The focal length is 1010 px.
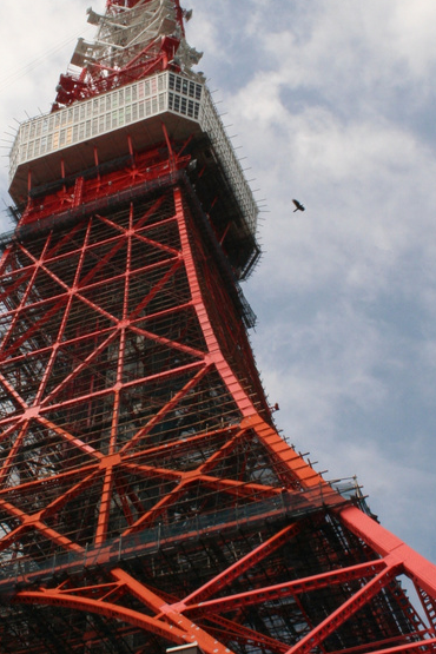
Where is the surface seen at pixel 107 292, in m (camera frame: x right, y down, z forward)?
(-4.66, -1.46, 42.19)

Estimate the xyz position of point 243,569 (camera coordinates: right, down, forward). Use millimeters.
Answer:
(552, 5470, 23176)

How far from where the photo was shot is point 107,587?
24.4 m

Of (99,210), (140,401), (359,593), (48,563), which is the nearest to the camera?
(359,593)

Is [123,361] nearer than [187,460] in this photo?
No

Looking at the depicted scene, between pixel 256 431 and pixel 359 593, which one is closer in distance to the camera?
pixel 359 593

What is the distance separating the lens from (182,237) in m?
42.0

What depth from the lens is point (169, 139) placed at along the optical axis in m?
49.2

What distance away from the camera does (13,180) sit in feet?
168

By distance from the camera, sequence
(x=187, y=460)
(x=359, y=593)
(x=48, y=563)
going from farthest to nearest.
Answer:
(x=187, y=460) > (x=48, y=563) > (x=359, y=593)

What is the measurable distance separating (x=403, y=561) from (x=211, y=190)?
31.3 meters

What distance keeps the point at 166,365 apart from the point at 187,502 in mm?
9686

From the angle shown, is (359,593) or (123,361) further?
(123,361)

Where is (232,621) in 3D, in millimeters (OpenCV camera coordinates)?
(308, 6592, 23053)

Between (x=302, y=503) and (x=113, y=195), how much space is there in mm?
26153

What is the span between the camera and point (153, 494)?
102ft

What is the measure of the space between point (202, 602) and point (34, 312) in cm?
2323

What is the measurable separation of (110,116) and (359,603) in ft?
114

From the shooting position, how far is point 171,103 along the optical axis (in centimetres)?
4939

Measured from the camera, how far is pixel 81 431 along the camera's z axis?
114ft

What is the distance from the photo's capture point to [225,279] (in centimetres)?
4843

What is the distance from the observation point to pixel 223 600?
21.8 meters

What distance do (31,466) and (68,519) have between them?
260 cm
